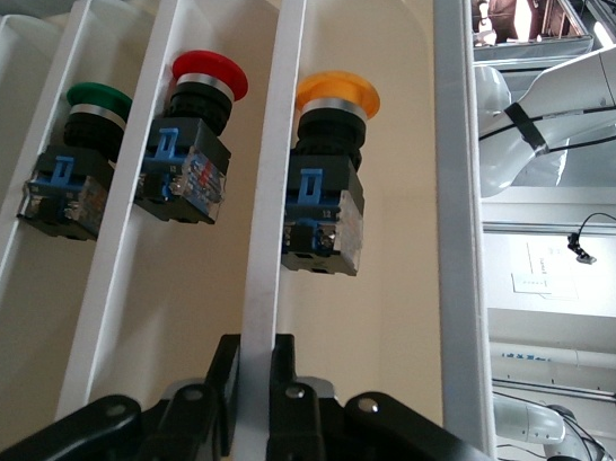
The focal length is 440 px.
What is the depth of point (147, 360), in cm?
18.4
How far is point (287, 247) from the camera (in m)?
0.158
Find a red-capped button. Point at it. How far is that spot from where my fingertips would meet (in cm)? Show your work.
Where the fingertips would meet: at (256, 360), depth ≈ 16.4 cm
Red-capped button: at (199, 61), depth ≈ 20.4 cm
Ahead = object depth - fingertip depth = 20.4 - 16.4 = 4.0 cm
Right of the fingertips ≈ -3.0 cm
Down from the fingertips ≈ -12.5 cm
Straight-line distance = √(ahead² + right² + down²) = √(4.0² + (-3.0)² + (-12.5)²) = 13.5 cm
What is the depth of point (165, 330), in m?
0.193
